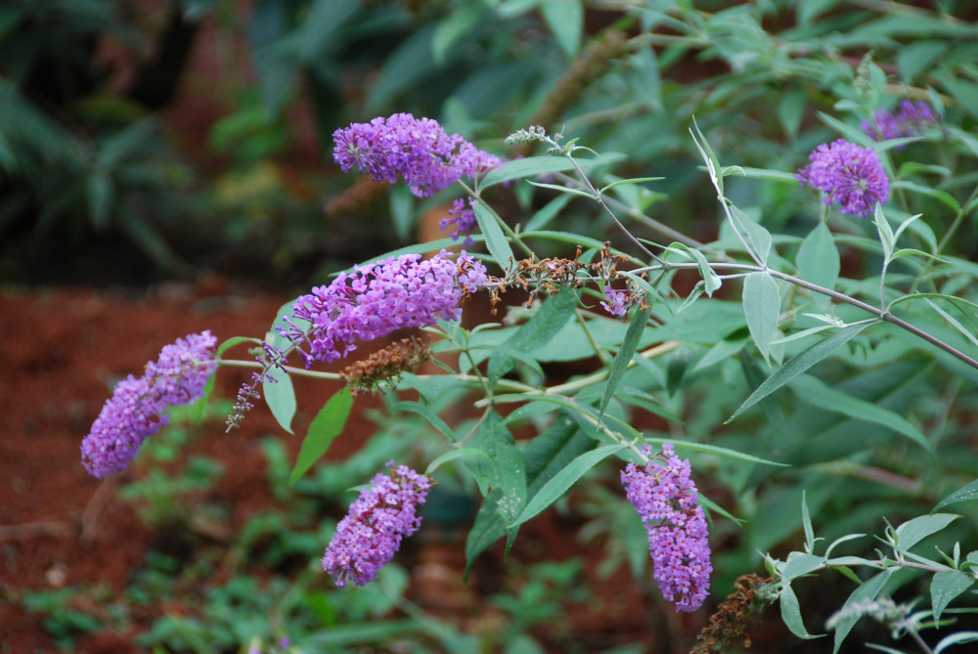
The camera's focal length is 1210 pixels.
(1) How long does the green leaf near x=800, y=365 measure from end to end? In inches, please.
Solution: About 4.1 in.
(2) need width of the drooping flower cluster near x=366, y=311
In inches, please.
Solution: About 1.6 in.
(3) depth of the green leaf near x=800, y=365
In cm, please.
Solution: About 71.7 cm.
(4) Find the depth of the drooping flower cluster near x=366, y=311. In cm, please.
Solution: About 70.3 cm.
